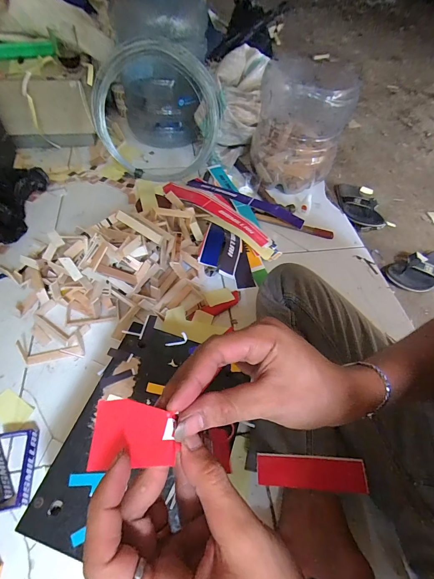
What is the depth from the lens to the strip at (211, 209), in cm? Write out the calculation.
Edge pixels: (169, 183), (268, 240)
True size across the view: about 30.5 cm
Size in pixels = sqrt((268 - 169)^2 + (240 - 183)^2) = 114 px
Focal length: about 310 px
Depth = focal length * true size / size in pixels = 310 * 30.5 / 114 = 82.9 cm
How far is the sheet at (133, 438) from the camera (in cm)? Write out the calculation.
Edge pixels: (90, 446), (179, 446)
True size across the view: about 5.4 cm
Size in pixels = 179 - 90 = 89 px
Depth = focal length * true size / size in pixels = 310 * 5.4 / 89 = 18.8 cm
